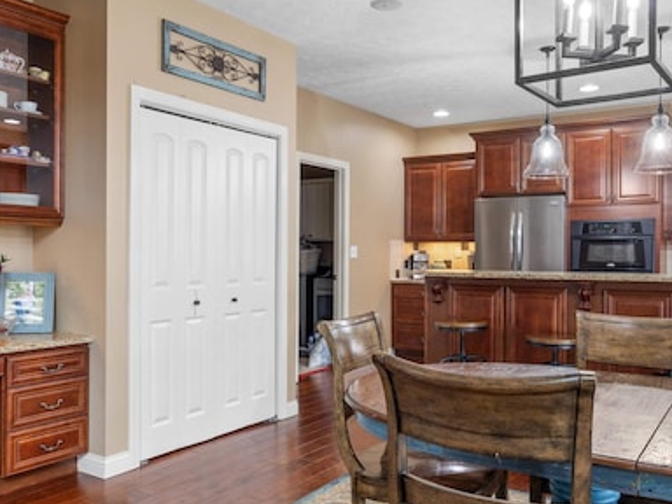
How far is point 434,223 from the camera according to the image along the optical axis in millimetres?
7103

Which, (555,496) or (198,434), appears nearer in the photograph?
(555,496)

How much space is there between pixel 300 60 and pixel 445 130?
3039 mm

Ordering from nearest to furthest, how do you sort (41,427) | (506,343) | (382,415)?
(382,415)
(41,427)
(506,343)

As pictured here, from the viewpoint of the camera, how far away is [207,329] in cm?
387

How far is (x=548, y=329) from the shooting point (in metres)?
4.28

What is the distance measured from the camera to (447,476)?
2.01 metres

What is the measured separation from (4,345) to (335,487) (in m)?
1.74

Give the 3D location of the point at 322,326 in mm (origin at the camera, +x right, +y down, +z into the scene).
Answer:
(-49, 273, 2302)

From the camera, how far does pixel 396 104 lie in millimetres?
6335

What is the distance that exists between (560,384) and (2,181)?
3095mm

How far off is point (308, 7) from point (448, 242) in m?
3.90

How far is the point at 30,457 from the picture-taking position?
3.07 metres

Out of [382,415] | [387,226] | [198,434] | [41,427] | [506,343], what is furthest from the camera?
[387,226]

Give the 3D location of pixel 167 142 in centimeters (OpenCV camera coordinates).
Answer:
(-97, -63, 359)

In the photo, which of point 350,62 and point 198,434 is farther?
point 350,62

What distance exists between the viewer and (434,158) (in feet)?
23.3

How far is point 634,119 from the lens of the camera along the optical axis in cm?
590

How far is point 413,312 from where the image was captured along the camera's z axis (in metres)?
6.91

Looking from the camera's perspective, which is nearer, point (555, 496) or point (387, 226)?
point (555, 496)

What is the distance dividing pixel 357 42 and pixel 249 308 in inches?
79.8

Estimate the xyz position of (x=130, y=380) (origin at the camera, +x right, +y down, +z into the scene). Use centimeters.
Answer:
(-111, 69, 337)

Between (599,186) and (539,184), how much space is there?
1.82 feet
